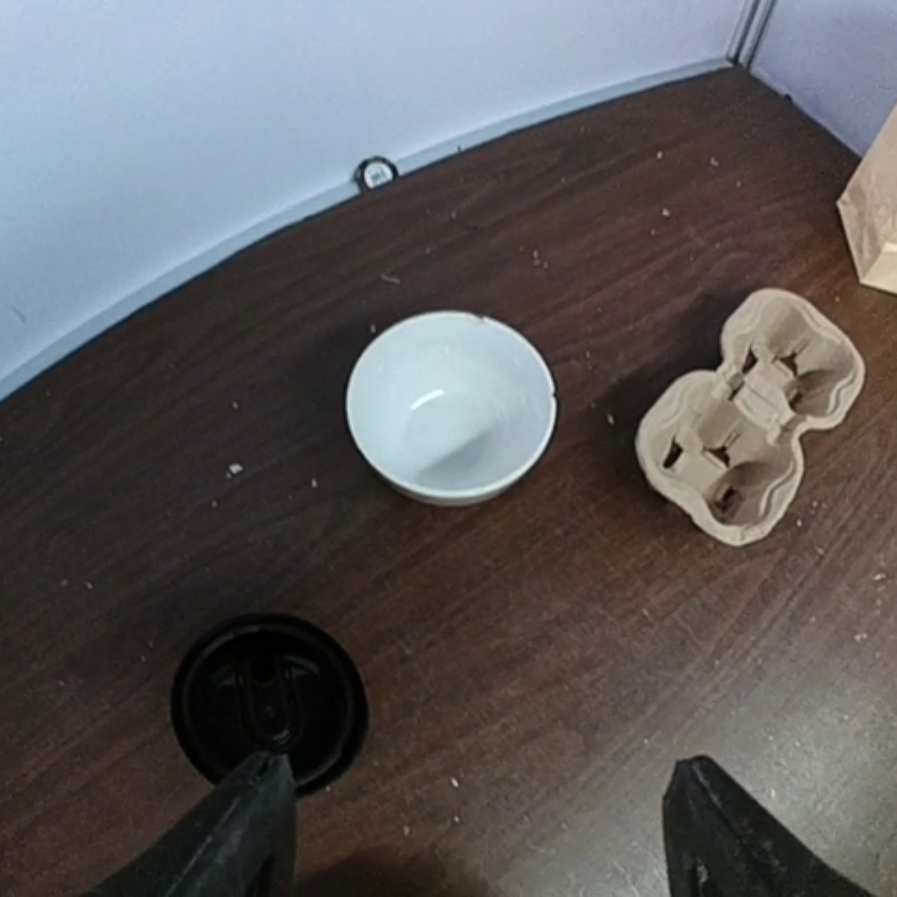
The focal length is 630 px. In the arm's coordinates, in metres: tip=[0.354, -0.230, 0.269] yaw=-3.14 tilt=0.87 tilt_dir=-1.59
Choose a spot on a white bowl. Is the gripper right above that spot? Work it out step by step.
White bowl: pixel (451, 402)
Where the gripper would land: (463, 763)
Offset right in the picture ≈ -0.012 m
Offset up in the picture ≈ 0.216 m
Picture right, in the arm's axes = (cos(yaw), sin(yaw)) = (cos(-3.14), sin(-3.14)) = (-1.000, -0.002)
Picture up, in the arm's axes = (-sin(yaw), cos(yaw)) = (0.002, -1.000)
Move = offset right × picture right + offset up × picture up = -0.012 × (-1.000, -0.002) + 0.216 × (0.002, -1.000) = (0.012, -0.216) m
Goal = tip + move = (0.354, -0.230) + (0.012, -0.216) = (0.366, -0.446) m
Distance to move = √(0.012² + (-0.216)²) = 0.216 m
Lined up (within 0.02 m)? 0.216 ≥ 0.02, so no
